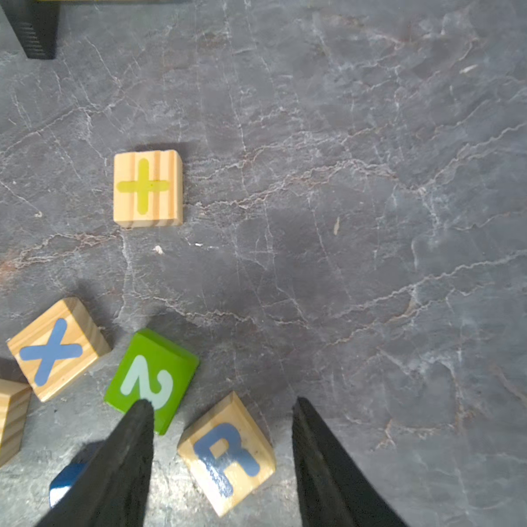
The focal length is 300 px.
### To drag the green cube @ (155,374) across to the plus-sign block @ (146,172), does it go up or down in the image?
up

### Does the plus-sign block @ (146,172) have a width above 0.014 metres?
yes

